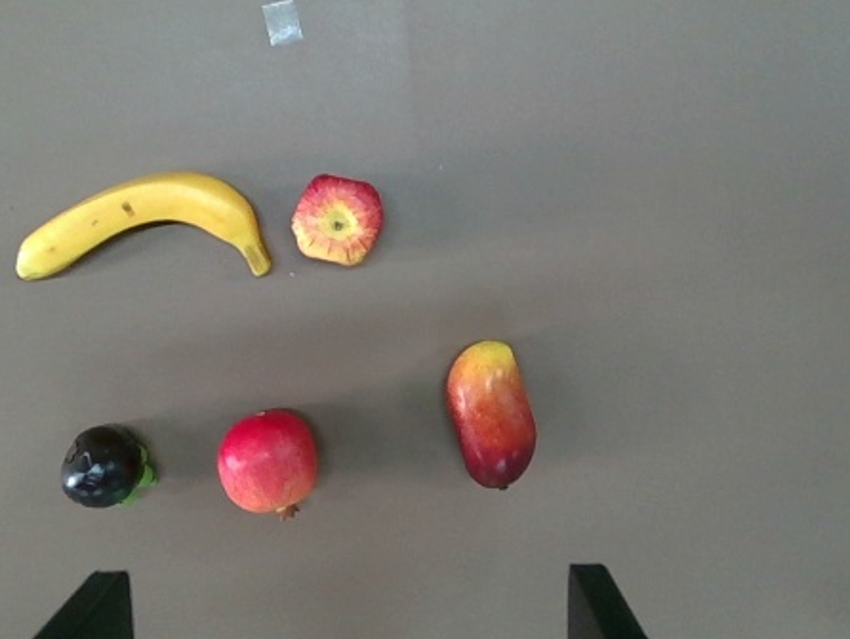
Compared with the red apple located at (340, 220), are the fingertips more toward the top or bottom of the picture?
bottom
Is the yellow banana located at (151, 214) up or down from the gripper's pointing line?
up
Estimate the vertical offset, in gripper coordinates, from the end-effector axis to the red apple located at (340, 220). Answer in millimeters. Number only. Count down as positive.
-89
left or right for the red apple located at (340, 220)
left
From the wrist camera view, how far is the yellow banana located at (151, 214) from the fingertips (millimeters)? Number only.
433
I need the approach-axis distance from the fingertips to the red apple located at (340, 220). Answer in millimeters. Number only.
369
